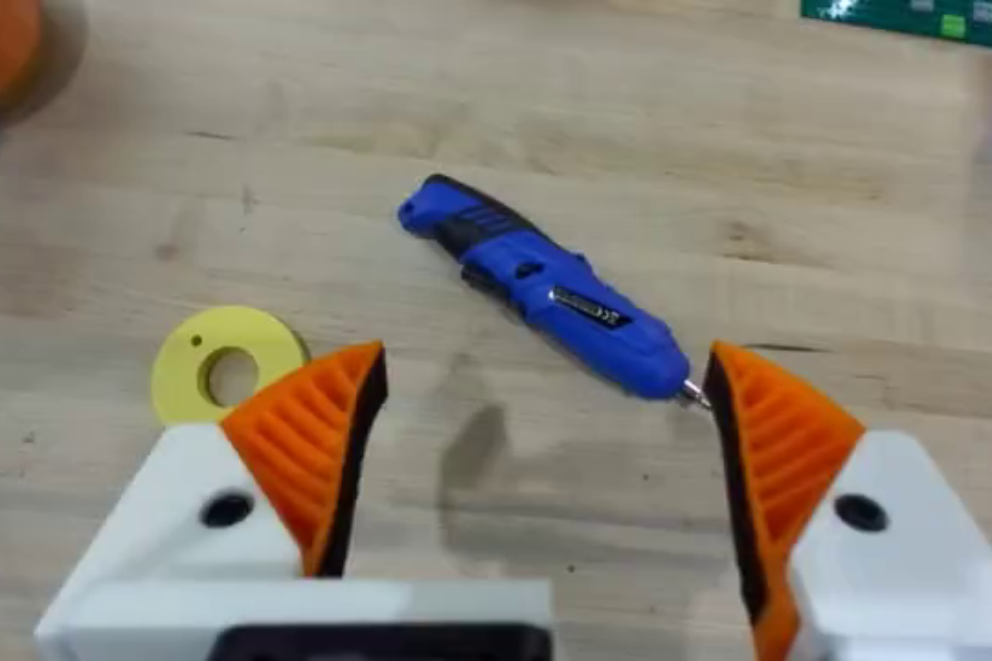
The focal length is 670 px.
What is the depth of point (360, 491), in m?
0.41
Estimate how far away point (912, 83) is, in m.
0.50
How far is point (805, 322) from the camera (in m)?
0.45
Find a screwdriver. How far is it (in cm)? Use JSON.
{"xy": [546, 291], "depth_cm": 40.5}
